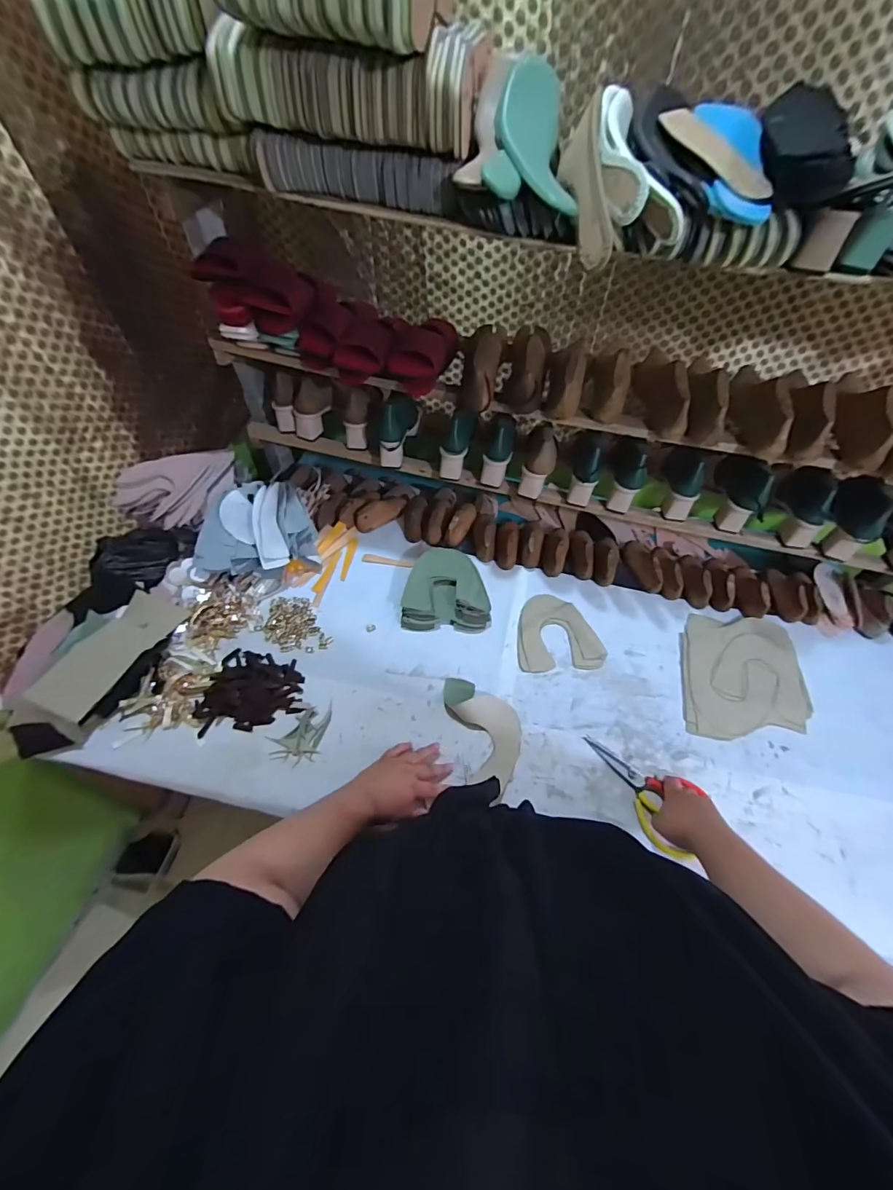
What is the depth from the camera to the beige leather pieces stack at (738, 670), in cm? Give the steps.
Edges: (681, 690), (808, 690)
True span across the view: about 23.7 cm
Span in pixels = 808 - 681 = 127 px
Focal length: about 440 px
Depth = focal length * true span / span in pixels = 440 * 23.7 / 127 = 82.1 cm
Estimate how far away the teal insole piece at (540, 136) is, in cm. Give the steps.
Edges: (530, 55), (550, 207)
True span across the view: about 19.6 cm
Span in pixels = sqrt((550 - 530)^2 + (207 - 55)^2) = 153 px
Depth = focal length * true span / span in pixels = 440 * 19.6 / 153 = 56.4 cm
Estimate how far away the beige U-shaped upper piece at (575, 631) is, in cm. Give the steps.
Edges: (517, 651), (606, 652)
True span across the view: about 17.8 cm
Span in pixels = sqrt((606 - 517)^2 + (652 - 651)^2) = 89 px
Depth = focal length * true span / span in pixels = 440 * 17.8 / 89 = 88.0 cm
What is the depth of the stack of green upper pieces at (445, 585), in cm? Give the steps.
Edges: (400, 603), (490, 603)
True span across the view: about 18.4 cm
Span in pixels = 490 - 400 = 90 px
Depth = focal length * true span / span in pixels = 440 * 18.4 / 90 = 90.0 cm
